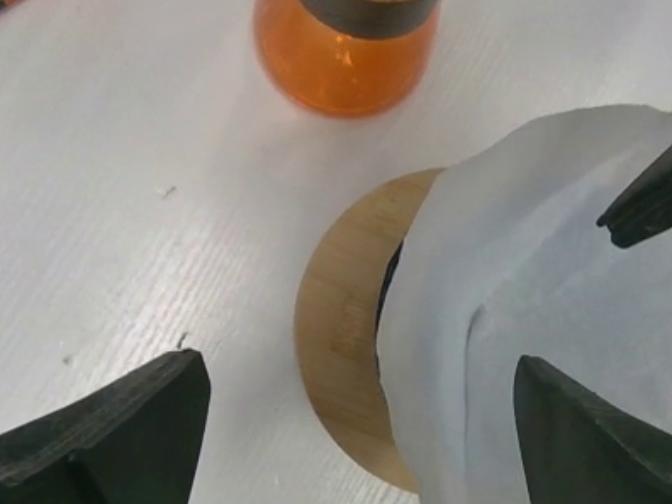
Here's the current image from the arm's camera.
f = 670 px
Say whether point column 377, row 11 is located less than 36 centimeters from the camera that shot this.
Yes
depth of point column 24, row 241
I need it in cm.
31.1
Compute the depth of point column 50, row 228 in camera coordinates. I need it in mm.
314
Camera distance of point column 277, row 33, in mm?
307
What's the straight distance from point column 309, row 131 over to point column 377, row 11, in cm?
9.8
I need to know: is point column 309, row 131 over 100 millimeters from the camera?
Yes
